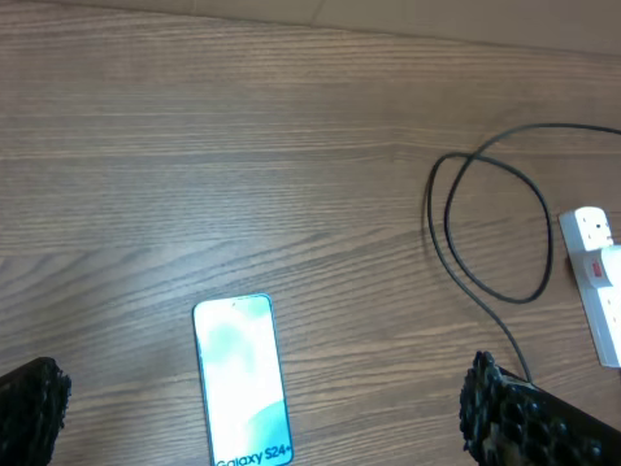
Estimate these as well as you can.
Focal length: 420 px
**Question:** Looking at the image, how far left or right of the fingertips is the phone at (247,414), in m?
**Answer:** left by 0.020m

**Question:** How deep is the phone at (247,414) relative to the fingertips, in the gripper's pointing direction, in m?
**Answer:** approximately 0.204m

